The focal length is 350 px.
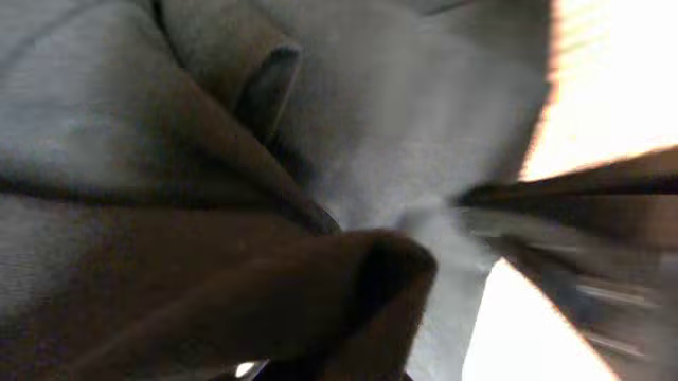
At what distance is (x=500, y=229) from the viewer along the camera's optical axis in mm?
121

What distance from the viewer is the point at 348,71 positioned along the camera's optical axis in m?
0.148

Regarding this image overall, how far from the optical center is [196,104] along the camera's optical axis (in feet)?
0.404

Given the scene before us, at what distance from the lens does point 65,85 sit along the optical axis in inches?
4.65

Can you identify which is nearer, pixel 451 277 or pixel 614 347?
pixel 614 347

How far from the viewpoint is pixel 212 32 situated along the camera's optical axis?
0.419ft

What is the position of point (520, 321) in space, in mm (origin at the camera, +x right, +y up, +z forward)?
(104, -75, 198)

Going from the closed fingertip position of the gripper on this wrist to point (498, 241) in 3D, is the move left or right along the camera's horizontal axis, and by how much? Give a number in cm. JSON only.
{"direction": "right", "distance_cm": 6.0}

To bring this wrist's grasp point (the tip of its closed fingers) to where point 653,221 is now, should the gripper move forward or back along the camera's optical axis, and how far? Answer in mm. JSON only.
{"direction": "back", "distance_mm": 18}

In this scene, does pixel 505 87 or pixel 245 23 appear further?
pixel 505 87

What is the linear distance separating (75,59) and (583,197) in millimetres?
170

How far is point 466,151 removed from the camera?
15.9 cm

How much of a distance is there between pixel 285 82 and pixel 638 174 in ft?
0.404

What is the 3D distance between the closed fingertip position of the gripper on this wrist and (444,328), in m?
0.120

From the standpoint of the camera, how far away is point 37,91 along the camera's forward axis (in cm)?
11.8

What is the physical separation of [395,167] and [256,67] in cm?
7.6

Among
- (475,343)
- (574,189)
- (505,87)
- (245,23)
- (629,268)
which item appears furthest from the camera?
(475,343)

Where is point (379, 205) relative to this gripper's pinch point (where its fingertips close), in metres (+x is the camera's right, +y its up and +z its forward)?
(0.020, 0.027, 0.074)

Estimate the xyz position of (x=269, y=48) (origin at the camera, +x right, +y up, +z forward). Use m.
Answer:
(-0.028, 0.056, 0.135)

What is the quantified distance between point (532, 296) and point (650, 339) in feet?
0.382

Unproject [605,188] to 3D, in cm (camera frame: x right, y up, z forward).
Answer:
(7.4, 0.1, 9.5)

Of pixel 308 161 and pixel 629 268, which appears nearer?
pixel 629 268

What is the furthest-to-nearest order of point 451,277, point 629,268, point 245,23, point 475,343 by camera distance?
point 475,343, point 451,277, point 245,23, point 629,268

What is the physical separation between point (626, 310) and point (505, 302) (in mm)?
110

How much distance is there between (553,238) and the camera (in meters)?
0.096

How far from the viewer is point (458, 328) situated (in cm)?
19.1

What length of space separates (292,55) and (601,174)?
116 millimetres
